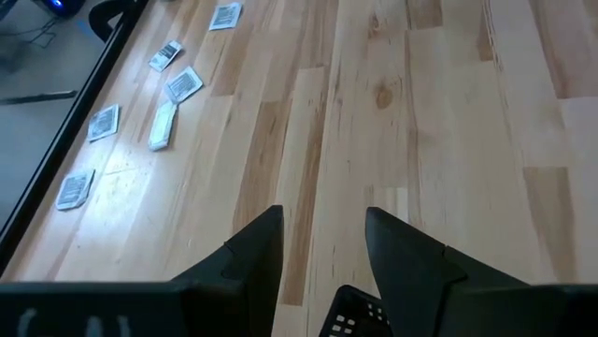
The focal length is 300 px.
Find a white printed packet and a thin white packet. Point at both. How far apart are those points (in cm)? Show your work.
White printed packet: at (219, 23), depth ≈ 49.7 cm
Thin white packet: at (73, 193), depth ≈ 41.1 cm
Difference in the image plane ≈ 32.6 cm
Depth difference = 49.7 − 41.1 = 8.6 cm
Distance = √(difference in the image plane² + depth difference²) = √(32.6² + 8.6²) = 33.7 cm
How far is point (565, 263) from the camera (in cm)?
22.0
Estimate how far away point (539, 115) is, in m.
0.274
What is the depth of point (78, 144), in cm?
46.4
